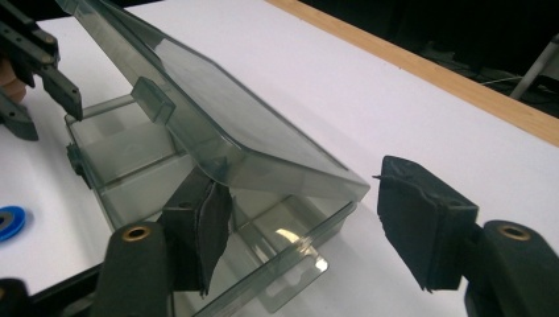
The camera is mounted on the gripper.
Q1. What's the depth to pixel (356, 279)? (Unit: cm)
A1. 18.9

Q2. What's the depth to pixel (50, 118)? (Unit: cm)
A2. 28.5

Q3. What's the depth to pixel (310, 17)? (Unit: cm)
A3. 54.6

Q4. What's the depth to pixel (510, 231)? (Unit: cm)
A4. 6.2

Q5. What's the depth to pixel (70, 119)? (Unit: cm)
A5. 22.6

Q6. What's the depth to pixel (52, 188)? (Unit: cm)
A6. 22.7

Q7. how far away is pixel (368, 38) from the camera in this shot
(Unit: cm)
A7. 49.2

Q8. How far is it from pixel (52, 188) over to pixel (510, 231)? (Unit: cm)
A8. 28.5

